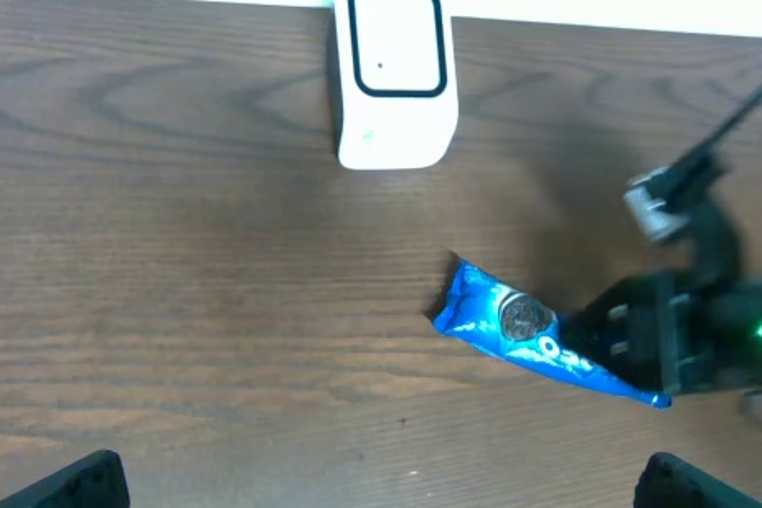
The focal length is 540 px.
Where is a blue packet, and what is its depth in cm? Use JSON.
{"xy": [493, 315], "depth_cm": 38.7}
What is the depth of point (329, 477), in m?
0.353
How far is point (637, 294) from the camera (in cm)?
29.2
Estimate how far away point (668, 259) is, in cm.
48.1
